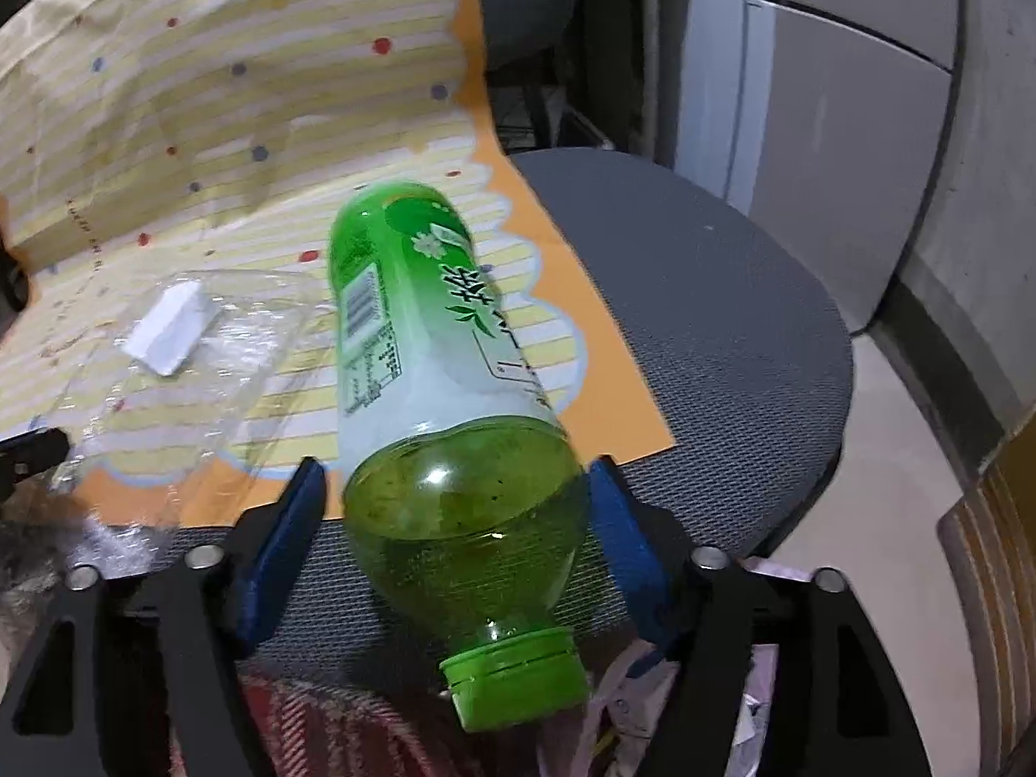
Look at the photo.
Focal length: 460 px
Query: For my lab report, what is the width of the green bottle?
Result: 2.2 inches
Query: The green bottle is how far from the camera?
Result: 3.7 inches
